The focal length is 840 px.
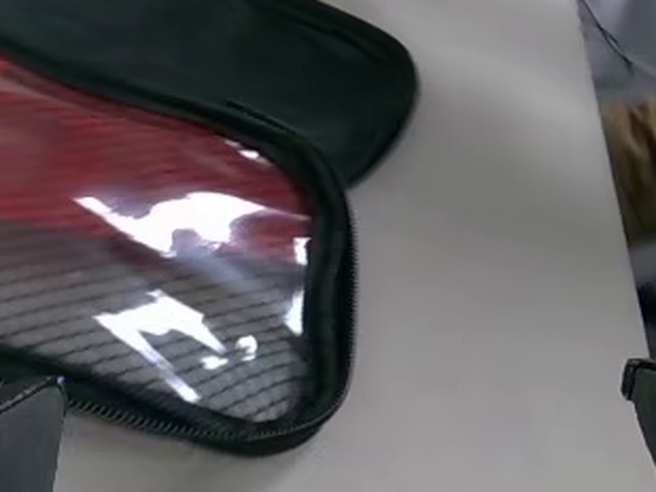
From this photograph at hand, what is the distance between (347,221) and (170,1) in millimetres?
157

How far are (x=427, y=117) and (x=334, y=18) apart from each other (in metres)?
0.06

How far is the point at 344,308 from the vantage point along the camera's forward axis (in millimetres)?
222

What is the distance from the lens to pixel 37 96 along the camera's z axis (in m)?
0.25

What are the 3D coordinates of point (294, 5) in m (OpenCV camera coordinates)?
(-0.014, -0.099, 0.351)

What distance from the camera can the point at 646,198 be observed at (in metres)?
0.82

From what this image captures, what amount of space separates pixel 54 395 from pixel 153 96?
0.17m

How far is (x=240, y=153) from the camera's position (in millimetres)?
255

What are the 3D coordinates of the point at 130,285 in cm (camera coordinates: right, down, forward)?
(-4.9, 1.0, 20.7)

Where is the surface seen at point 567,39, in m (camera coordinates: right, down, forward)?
(0.106, -0.092, 0.388)

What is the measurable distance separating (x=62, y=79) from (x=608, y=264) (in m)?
0.18

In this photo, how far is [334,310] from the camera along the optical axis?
0.721 feet

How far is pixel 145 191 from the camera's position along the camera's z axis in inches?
9.10

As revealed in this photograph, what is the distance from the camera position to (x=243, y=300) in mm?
215

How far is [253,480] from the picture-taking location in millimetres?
189

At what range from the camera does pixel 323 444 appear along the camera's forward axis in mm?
201
